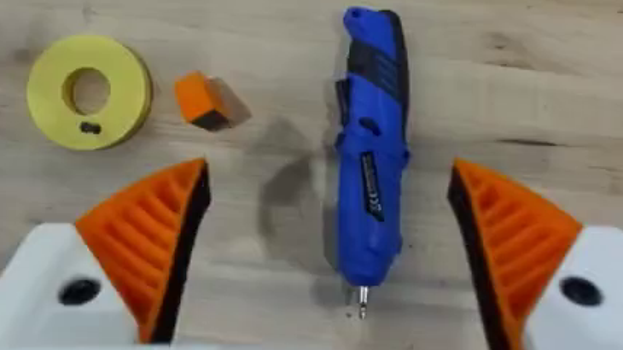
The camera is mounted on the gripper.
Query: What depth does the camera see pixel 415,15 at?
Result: Its depth is about 0.422 m.
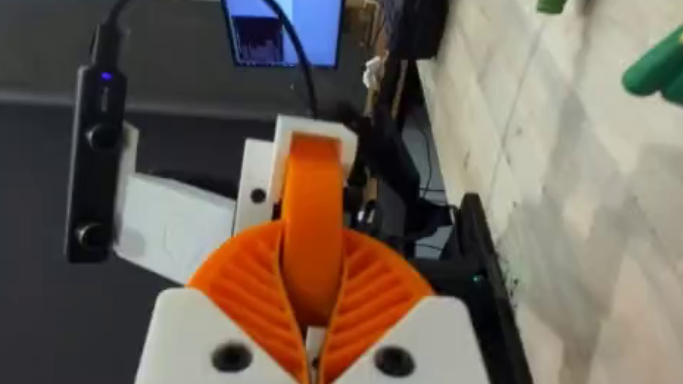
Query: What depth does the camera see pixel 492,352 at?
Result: Its depth is about 0.413 m.
